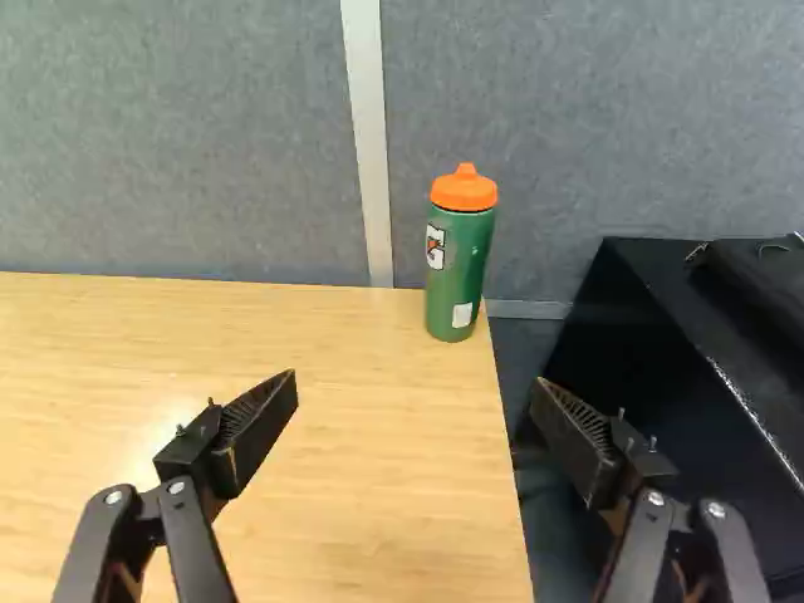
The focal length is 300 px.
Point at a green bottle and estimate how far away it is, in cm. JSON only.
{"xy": [461, 195], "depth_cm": 29.1}
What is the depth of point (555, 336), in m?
0.600
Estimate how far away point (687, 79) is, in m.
0.332
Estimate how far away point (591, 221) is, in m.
0.450
